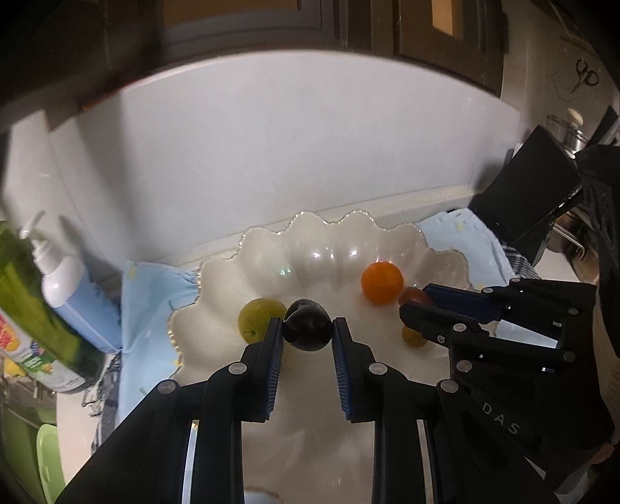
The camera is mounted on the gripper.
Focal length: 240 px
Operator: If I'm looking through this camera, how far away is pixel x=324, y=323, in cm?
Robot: around 11.4 cm
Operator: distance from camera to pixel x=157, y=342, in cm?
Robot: around 21.7 cm
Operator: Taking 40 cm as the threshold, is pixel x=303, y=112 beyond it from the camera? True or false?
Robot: false
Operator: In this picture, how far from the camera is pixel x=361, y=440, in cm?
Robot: around 14.8 cm
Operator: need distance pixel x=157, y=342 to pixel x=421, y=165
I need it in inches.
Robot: around 16.1 in
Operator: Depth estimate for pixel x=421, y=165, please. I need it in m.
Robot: around 0.292 m
